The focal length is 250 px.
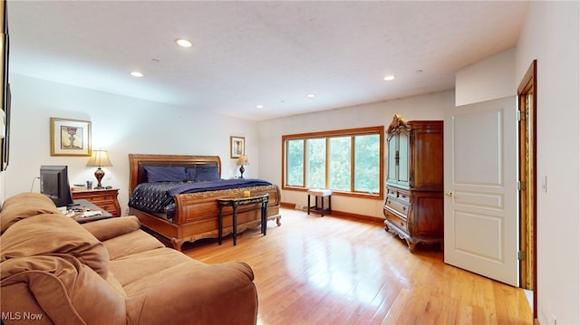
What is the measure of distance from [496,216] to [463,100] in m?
1.46

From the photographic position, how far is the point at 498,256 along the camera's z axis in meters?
2.53

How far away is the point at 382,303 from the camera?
7.02 feet

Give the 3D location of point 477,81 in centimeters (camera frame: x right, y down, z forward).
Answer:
(223, -97, 302)

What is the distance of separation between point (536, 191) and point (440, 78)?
2235 mm

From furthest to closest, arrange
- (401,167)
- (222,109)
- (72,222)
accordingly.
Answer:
(222,109) → (401,167) → (72,222)

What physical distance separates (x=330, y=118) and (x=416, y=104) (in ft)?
6.08

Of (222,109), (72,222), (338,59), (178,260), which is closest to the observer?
(72,222)

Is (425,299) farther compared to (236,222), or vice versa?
(236,222)

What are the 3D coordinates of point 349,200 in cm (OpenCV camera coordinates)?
(129, 83, 550)

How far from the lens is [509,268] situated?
8.08 feet

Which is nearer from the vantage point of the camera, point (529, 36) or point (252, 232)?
point (529, 36)

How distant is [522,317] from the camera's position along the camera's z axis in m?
1.97

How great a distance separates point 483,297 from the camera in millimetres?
2244

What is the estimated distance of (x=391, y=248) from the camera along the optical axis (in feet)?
11.4

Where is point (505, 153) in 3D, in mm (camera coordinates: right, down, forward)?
(2109, -89, 2486)

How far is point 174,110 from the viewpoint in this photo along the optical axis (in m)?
5.39

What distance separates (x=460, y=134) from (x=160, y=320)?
314cm

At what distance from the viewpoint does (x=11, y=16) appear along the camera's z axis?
2119 mm

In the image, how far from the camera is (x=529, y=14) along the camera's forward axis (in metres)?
1.99

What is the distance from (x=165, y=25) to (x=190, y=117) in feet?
11.9

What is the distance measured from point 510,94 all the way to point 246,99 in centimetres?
381

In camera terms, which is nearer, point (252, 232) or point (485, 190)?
point (485, 190)
